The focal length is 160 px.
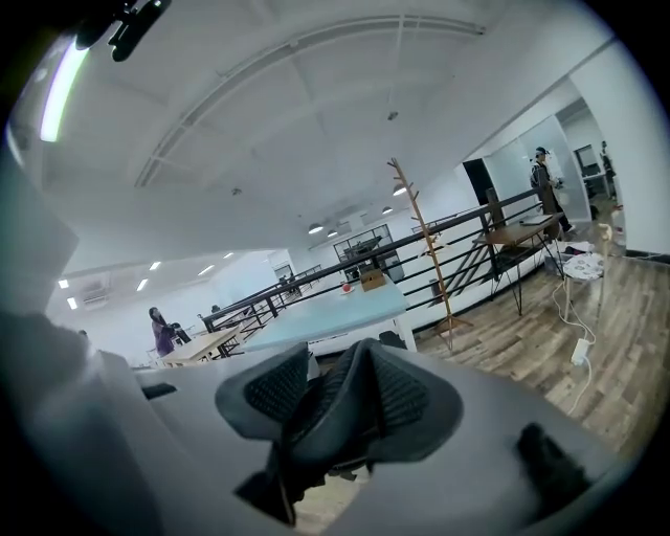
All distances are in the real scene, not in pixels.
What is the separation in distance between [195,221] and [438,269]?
3.963m

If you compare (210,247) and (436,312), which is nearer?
(436,312)

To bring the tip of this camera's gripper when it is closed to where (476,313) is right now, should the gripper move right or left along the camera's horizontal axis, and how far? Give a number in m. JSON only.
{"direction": "right", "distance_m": 1.540}

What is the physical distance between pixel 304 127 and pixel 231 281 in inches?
270.27

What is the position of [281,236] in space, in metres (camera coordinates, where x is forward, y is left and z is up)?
(5.635, 2.146, 1.131)

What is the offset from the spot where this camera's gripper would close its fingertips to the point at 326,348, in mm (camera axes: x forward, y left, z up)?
(1784, 153, -1000)

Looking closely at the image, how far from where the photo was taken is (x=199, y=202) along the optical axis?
2502mm

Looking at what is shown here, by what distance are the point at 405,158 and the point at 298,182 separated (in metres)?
3.696

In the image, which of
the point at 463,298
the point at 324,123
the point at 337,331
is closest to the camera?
the point at 337,331

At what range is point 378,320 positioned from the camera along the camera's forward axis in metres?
0.826

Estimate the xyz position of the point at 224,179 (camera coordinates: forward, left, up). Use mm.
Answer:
(2748, 2493, 1900)

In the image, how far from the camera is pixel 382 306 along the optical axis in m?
0.885

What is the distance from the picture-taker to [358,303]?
1.104 metres

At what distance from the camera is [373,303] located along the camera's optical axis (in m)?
0.988

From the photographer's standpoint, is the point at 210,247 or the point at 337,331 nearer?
the point at 337,331

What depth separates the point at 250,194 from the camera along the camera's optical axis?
12.059 feet

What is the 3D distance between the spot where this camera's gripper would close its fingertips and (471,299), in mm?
2165

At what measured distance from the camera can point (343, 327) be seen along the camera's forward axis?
2.805 feet

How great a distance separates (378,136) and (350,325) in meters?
4.495

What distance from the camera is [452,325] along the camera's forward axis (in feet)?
4.482

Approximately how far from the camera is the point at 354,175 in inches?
188.62

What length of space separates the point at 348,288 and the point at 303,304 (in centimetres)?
56.6

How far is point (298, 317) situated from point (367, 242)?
24.557ft

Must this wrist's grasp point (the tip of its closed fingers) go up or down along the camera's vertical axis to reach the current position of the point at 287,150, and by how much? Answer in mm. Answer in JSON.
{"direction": "up", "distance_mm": 2555}

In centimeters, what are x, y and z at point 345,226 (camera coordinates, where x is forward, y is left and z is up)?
(798.0, -38.4, 204.9)

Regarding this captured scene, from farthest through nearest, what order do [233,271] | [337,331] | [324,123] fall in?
1. [233,271]
2. [324,123]
3. [337,331]

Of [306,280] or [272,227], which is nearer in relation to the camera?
[306,280]
